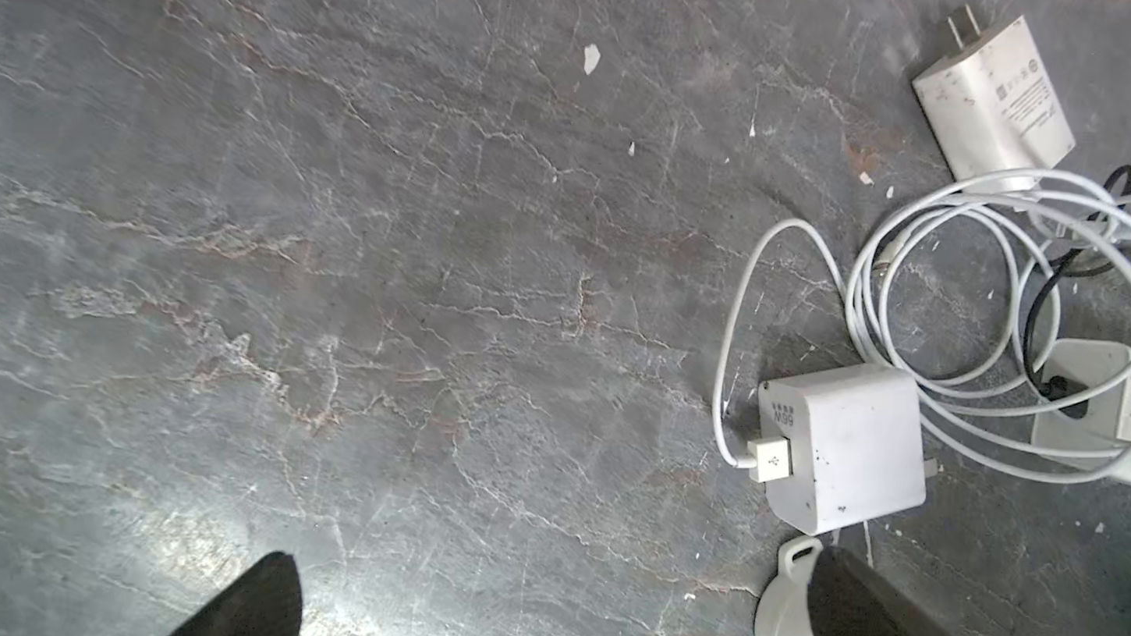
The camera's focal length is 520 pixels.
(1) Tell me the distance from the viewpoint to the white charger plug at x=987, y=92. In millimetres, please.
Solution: 211 millimetres
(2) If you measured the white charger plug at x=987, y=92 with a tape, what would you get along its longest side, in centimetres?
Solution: 7.6 centimetres
